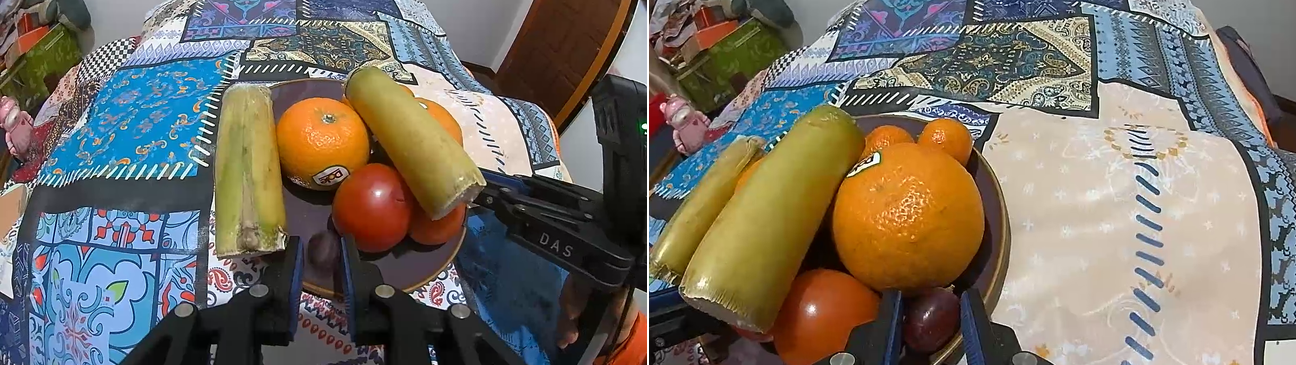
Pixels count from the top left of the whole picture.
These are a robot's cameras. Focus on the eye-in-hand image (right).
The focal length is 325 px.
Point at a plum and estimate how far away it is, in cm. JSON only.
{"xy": [932, 320], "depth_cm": 12.0}
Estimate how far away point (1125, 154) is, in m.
0.149
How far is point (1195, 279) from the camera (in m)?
0.103
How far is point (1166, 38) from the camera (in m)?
0.263
